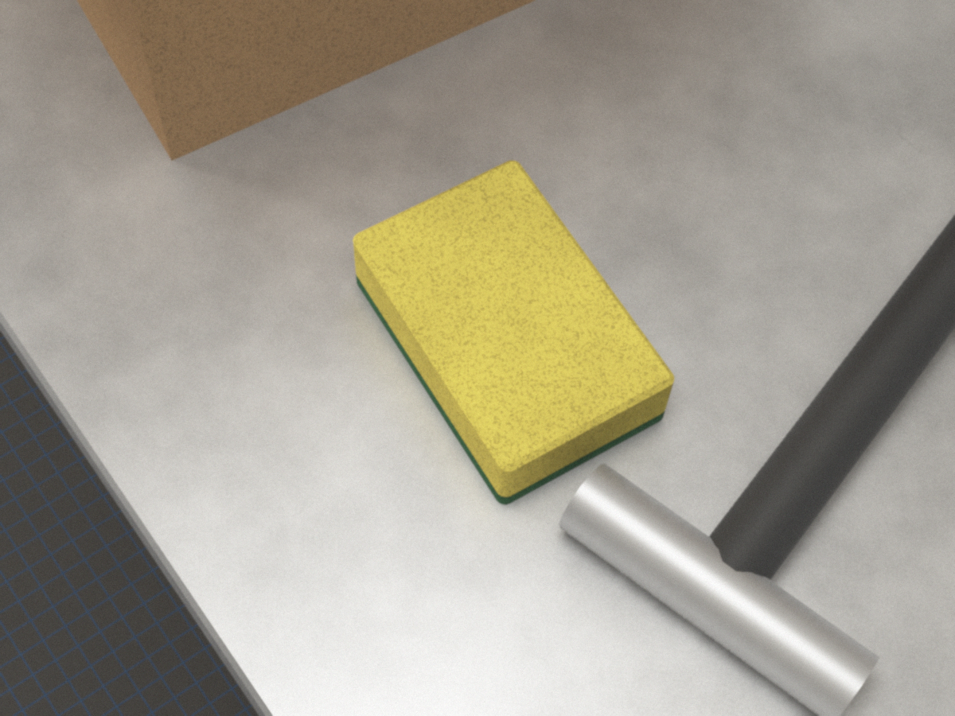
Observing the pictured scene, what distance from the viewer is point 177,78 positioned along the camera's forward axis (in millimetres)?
576

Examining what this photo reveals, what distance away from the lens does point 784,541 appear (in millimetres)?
524

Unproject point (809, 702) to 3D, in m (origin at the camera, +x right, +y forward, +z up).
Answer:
(0.107, 0.505, -0.111)

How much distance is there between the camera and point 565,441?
529 mm

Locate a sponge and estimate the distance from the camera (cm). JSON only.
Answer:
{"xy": [511, 330], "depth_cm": 54.6}

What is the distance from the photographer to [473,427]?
532 millimetres

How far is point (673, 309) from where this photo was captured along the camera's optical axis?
589mm

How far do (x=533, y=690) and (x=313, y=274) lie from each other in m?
0.178

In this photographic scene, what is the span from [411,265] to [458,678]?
0.476ft

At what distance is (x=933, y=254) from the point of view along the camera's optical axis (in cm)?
57.7

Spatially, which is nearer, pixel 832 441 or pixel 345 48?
pixel 832 441

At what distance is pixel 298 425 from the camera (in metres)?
0.563

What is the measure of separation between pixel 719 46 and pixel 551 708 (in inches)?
11.29

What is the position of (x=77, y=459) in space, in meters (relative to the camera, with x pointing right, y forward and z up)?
(-0.334, 1.313, -0.085)

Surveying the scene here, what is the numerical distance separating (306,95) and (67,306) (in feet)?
0.419

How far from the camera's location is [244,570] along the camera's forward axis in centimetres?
53.7

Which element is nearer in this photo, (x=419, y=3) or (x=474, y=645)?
(x=474, y=645)

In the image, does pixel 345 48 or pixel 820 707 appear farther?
pixel 345 48
